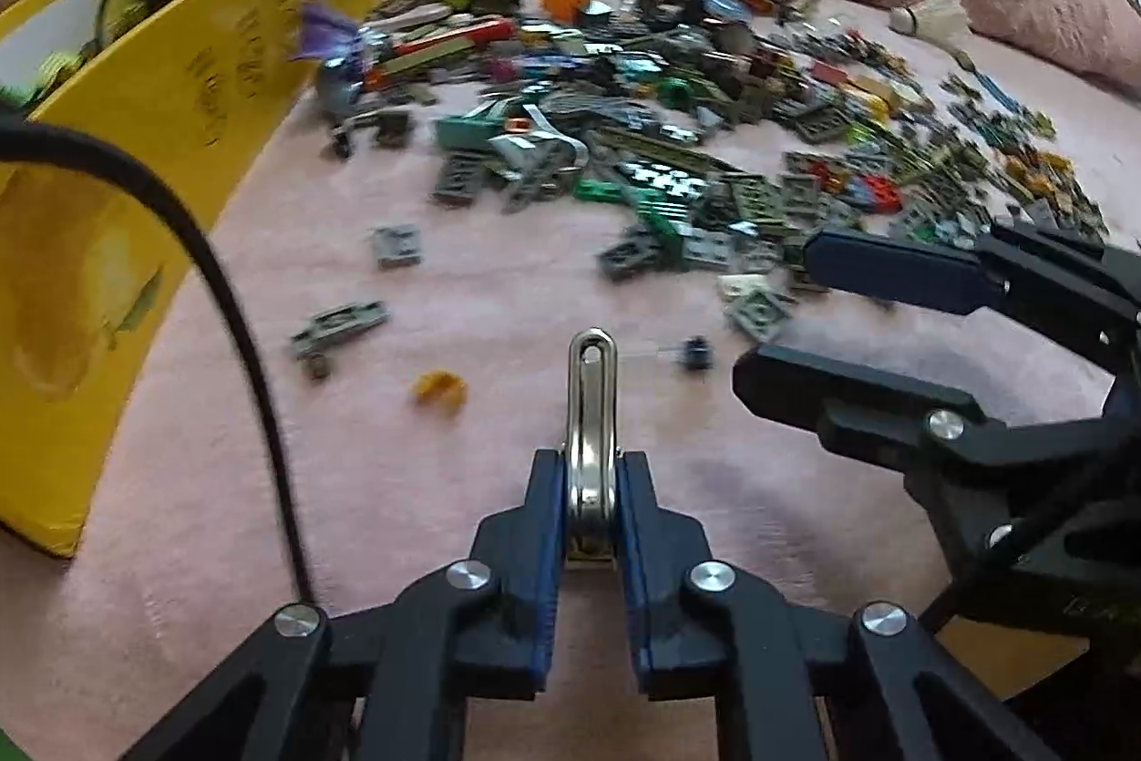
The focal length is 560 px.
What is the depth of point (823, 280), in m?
0.16
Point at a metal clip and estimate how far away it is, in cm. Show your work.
Location: (594, 352)
Endpoints: (589, 561), (591, 329)
Apparent size = sqrt((591 - 589)**2 + (561 - 329)**2) = 232 px
Physical size ~ 5.1 cm
Depth = focal length * physical size / apparent size = 560 * 5.1 / 232 = 12.3 cm
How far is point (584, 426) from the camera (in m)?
0.12
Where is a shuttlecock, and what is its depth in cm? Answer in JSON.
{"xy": [939, 19], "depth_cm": 41.3}
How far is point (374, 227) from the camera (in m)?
0.18
